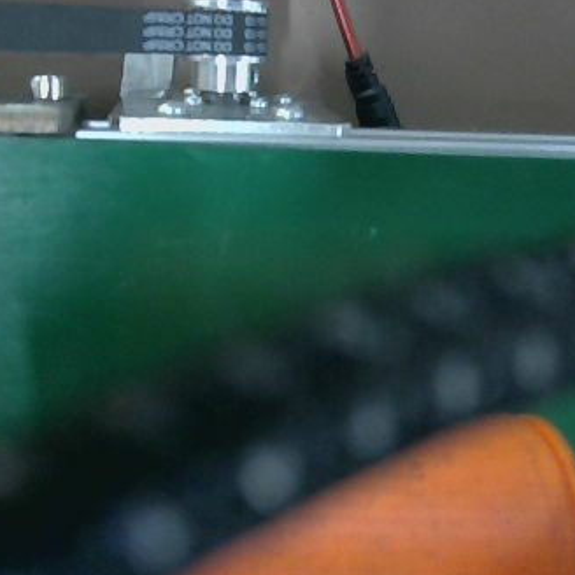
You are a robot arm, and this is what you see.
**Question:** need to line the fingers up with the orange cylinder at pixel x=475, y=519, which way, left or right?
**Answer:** Right

